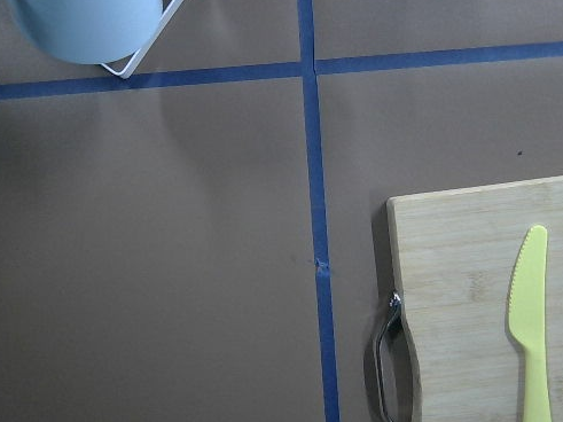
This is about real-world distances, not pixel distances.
the spot at pixel <187, 314> to the spot at pixel <167, 75> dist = 152 mm
the spot at pixel <167, 75> depth estimate = 331 mm
range to the spot at pixel <187, 314> = 338 mm
depth reading for the spot at pixel <523, 382> = 341 mm
sensor-to-spot at pixel <283, 16> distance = 335 mm
